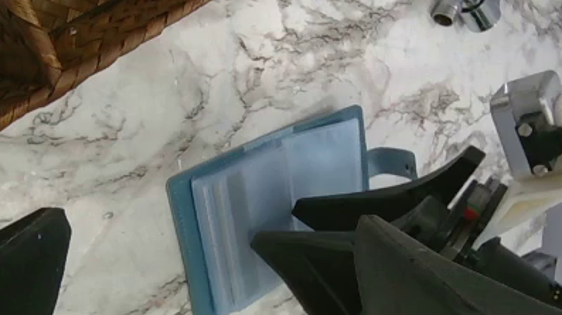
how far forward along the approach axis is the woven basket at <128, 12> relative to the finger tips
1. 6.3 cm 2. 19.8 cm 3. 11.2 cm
3
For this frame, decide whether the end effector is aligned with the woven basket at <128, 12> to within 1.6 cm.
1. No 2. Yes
1
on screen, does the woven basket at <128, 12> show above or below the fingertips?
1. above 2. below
1
